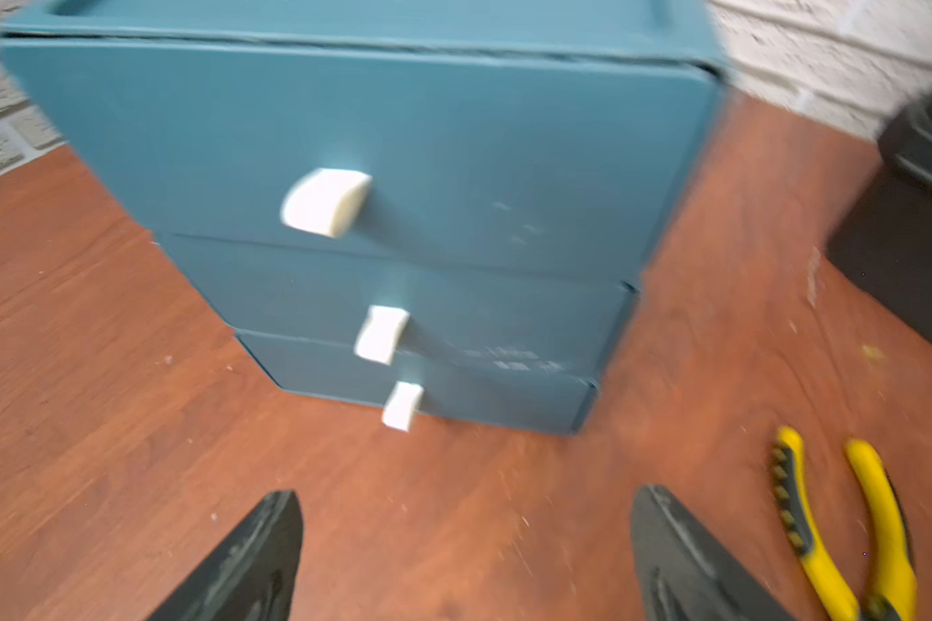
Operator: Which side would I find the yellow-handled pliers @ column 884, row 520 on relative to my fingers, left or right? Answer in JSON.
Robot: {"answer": "right"}
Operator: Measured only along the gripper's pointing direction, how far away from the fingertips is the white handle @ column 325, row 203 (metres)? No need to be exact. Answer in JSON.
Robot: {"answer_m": 0.05}
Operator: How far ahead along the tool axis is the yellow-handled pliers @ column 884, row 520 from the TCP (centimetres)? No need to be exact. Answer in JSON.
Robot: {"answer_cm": 9}
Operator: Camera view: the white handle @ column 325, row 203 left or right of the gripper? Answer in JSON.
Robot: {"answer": "left"}
